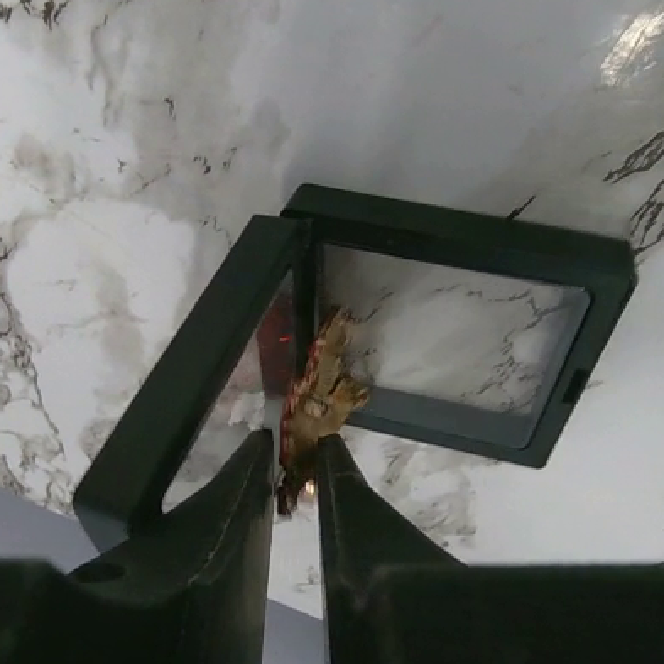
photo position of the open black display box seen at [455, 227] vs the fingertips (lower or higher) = Higher.
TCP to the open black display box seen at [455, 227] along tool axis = 0.02 m.
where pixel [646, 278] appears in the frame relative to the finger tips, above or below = Above.
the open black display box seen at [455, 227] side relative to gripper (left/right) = Right.
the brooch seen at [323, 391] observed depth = 0.16 m.
